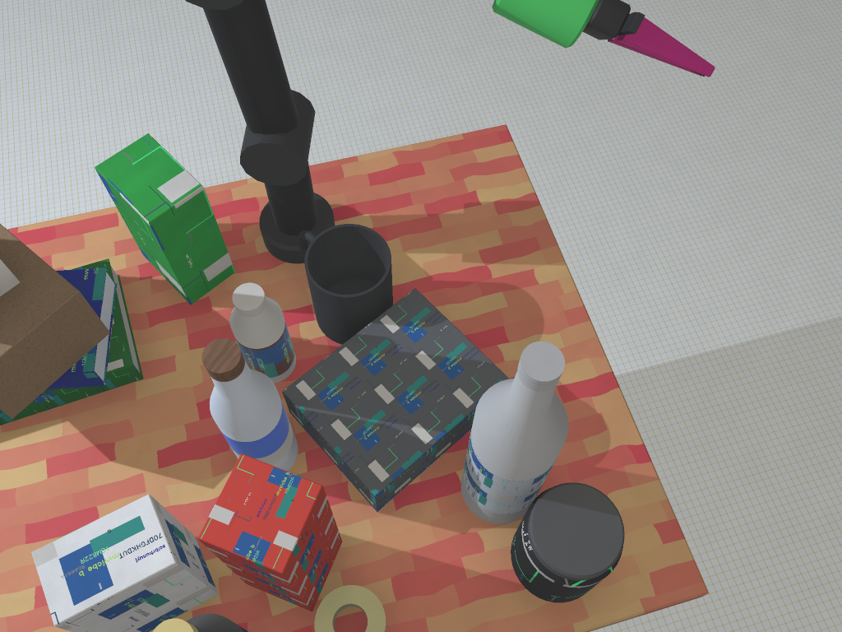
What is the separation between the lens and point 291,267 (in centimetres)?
91.4

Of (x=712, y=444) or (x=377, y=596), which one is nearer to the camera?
(x=377, y=596)

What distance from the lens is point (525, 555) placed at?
2.235 ft

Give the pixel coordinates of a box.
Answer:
[274,532]

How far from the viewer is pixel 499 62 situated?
6.625ft

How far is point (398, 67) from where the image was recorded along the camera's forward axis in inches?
79.05

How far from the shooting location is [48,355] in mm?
735

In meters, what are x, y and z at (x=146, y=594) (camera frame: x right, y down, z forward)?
(-0.222, 0.225, 0.632)

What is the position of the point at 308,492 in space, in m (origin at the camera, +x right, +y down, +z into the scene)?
(-0.085, 0.133, 0.589)

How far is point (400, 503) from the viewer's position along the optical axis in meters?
0.78

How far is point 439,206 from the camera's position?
3.142 feet

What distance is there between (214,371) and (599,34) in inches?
16.50

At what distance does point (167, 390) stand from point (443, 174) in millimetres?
421

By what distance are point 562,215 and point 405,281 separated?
0.97m

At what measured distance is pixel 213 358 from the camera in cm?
60.3

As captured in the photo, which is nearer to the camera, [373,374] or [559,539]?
[559,539]

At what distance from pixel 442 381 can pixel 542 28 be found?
341mm

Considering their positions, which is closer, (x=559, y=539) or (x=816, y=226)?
(x=559, y=539)
